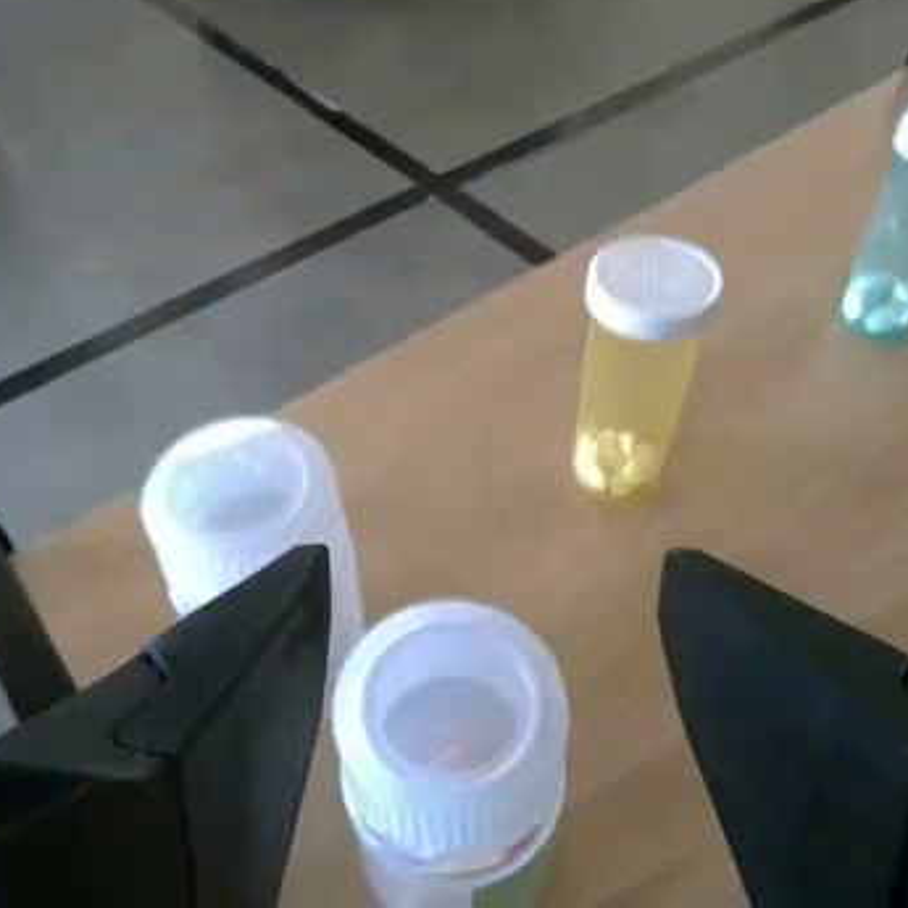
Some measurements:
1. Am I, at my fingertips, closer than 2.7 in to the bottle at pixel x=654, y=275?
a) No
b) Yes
a
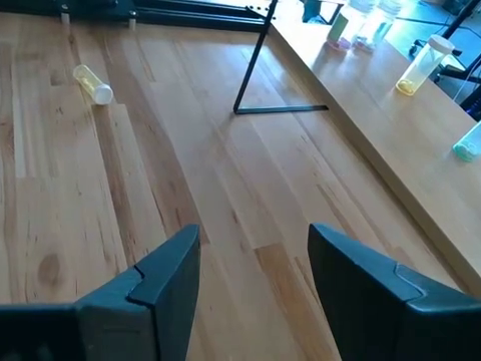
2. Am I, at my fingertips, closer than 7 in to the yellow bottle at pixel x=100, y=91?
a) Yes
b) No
b
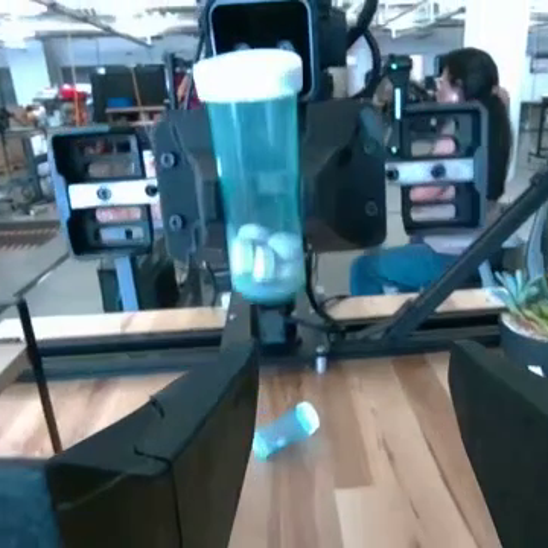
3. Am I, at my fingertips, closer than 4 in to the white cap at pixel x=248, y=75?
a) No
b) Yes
b
